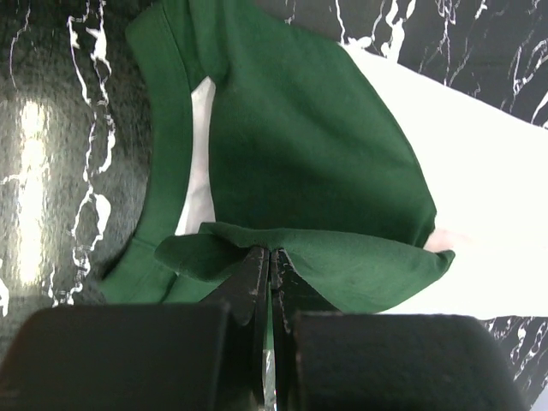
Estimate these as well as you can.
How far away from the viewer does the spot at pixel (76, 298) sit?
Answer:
233 mm.
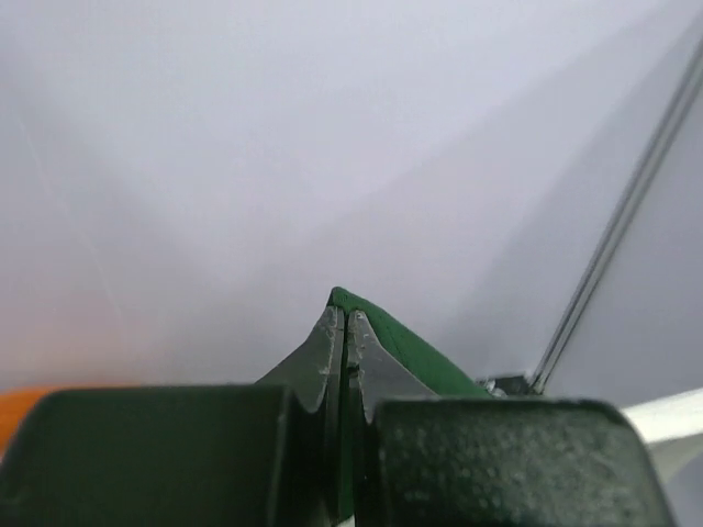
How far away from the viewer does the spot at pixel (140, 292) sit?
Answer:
669 mm.
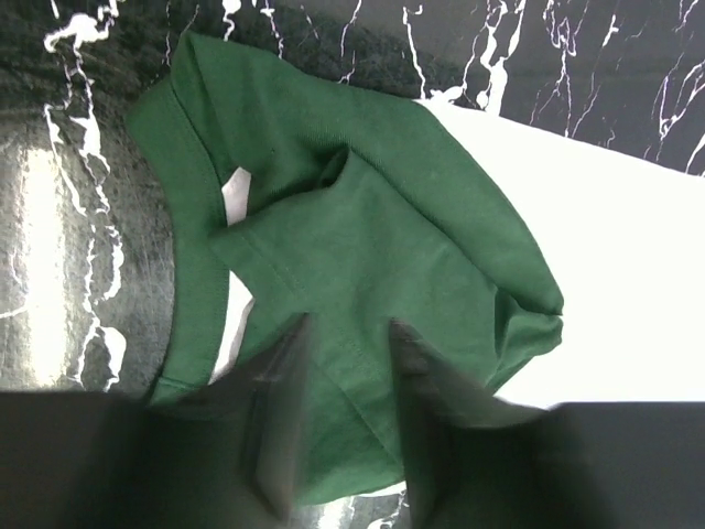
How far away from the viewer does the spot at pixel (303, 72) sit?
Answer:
195 mm.
